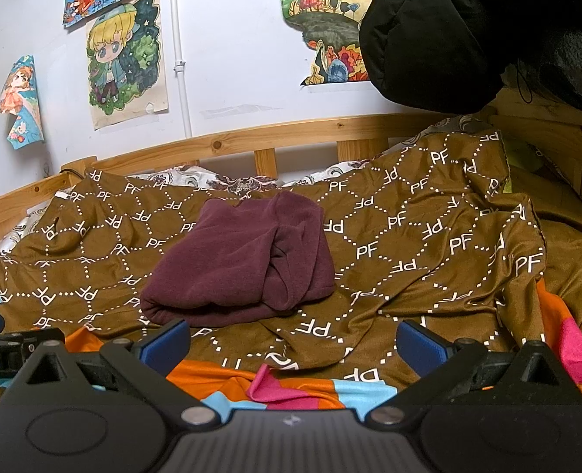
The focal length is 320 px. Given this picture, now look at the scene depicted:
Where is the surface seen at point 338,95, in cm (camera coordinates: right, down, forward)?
(11.0, -33.0, 70.1)

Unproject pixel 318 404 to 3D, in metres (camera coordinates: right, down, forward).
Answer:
(0.018, 0.114, 0.198)

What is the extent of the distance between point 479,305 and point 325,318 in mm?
158

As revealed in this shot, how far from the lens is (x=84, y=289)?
0.414 m

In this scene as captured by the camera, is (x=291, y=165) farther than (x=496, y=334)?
Yes

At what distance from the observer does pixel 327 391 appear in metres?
0.216

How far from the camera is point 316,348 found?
0.275 meters

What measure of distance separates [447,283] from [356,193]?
0.846 ft

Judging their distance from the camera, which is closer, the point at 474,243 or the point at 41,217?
the point at 474,243

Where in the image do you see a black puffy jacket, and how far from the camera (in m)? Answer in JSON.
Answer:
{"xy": [508, 21], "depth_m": 0.287}

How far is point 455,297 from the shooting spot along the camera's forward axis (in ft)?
0.910

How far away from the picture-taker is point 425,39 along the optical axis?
0.363 meters

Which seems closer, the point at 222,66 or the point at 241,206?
the point at 241,206

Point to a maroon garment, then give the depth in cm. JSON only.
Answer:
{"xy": [242, 264], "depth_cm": 34.1}

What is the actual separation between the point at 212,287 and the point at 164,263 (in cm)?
8.7

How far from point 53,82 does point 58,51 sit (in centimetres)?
10.2

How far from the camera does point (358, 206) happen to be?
1.652 feet

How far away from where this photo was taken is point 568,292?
0.195 metres

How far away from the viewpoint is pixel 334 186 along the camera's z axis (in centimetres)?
55.4
